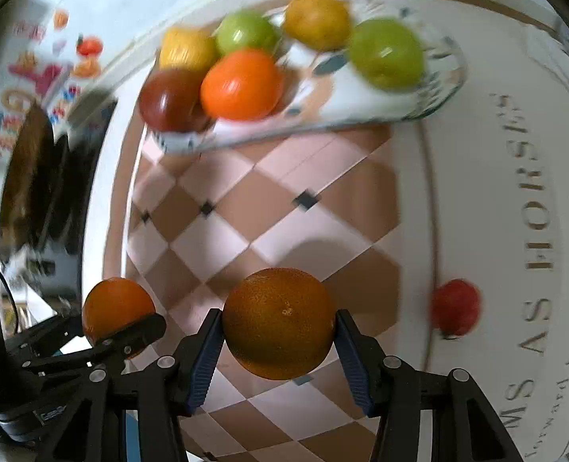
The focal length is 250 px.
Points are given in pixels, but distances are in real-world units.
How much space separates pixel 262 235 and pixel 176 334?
11.8cm

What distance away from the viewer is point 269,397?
0.15m

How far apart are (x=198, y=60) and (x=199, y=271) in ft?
0.60

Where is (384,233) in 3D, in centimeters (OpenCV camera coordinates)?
(6.1, 0.1, 14.2)

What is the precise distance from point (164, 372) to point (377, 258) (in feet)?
0.41

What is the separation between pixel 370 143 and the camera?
0.502 feet

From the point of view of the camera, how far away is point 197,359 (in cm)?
7.1

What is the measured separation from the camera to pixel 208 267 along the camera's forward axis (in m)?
0.18

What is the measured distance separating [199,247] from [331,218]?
106mm

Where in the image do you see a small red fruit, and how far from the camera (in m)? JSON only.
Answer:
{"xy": [455, 307], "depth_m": 0.101}

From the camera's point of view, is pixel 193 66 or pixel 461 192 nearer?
pixel 461 192

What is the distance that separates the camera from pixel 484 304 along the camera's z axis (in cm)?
11.0

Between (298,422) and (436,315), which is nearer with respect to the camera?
(436,315)

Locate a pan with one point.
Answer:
[29, 179]

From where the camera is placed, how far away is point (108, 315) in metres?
0.12

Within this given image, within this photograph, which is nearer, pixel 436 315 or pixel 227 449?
pixel 436 315

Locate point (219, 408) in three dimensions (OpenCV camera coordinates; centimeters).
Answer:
(-5.5, 14.8, 16.1)

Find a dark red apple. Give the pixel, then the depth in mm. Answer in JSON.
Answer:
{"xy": [171, 99], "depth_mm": 150}

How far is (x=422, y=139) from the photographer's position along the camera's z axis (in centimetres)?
14.0

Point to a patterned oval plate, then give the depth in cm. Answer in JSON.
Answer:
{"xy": [359, 100], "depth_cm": 15.1}

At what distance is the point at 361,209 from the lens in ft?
0.49
